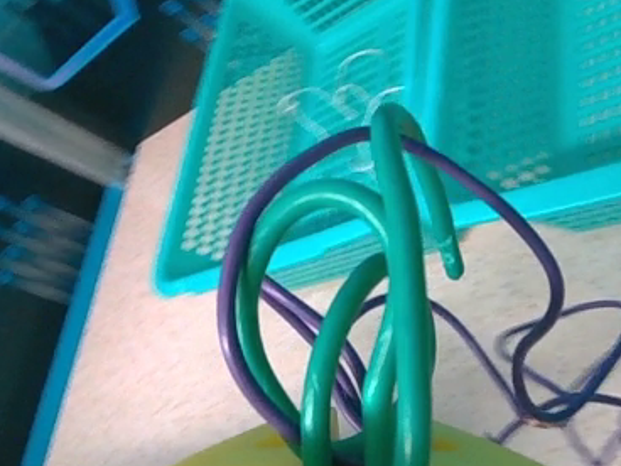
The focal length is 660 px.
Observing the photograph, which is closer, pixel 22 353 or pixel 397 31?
pixel 397 31

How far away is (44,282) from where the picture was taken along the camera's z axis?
0.925 metres

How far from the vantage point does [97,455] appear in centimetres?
70.2

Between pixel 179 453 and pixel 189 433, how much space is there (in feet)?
0.064

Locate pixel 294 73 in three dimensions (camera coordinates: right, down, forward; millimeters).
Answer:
(-16, -162, 667)

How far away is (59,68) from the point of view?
33.54 inches

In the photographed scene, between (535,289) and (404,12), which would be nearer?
(535,289)

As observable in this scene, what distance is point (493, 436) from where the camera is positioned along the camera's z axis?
37.7 cm

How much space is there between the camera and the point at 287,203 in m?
0.071

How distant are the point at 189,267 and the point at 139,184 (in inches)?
16.14

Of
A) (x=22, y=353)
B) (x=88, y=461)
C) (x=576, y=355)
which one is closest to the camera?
(x=576, y=355)

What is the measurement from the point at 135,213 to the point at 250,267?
839mm

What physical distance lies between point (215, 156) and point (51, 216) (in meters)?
0.462

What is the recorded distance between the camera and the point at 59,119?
0.954 metres

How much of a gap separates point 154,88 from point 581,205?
691mm

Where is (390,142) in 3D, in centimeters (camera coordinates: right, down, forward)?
(0.8, -0.9, 6.8)

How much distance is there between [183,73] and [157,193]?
0.511ft

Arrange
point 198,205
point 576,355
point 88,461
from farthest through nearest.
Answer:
point 88,461
point 198,205
point 576,355

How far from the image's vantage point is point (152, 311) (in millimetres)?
739

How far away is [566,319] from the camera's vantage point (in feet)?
1.216

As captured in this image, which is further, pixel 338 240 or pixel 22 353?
pixel 22 353

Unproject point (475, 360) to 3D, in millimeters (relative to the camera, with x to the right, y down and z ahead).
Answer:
(102, 78, 405)

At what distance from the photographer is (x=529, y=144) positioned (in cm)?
39.9
